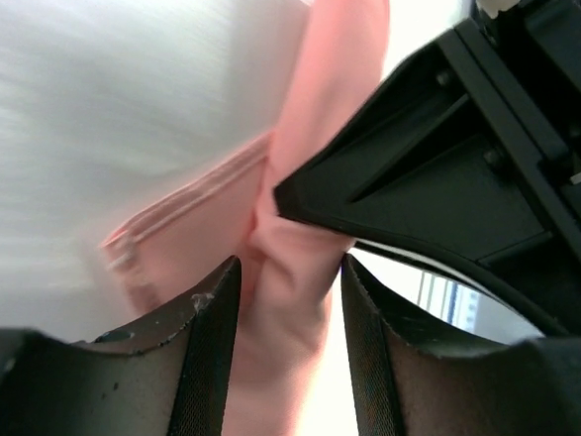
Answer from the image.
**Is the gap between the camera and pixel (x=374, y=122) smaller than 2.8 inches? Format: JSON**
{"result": false}

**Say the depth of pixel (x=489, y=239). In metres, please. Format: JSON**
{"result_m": 0.093}

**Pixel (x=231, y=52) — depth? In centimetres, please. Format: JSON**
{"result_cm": 13.7}

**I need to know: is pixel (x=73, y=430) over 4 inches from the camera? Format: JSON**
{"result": false}

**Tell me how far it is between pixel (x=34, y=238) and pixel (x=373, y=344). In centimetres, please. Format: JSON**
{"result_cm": 8.9}

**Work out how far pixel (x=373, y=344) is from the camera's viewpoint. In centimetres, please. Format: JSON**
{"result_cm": 8.6}

